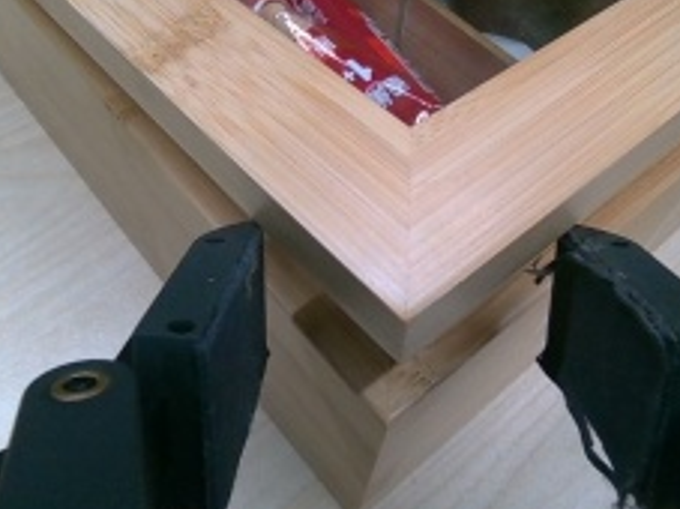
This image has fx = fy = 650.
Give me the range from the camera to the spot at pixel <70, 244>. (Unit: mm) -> Roughly 205 mm
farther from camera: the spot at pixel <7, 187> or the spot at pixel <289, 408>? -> The spot at pixel <7, 187>
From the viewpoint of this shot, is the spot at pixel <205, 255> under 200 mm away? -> Yes
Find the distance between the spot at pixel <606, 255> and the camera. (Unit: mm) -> Roughly 85 mm
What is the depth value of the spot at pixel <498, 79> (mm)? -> Roughly 101 mm
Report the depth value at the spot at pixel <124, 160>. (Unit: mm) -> Roughly 151 mm
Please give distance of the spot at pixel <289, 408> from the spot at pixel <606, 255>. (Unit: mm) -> Roughly 87 mm
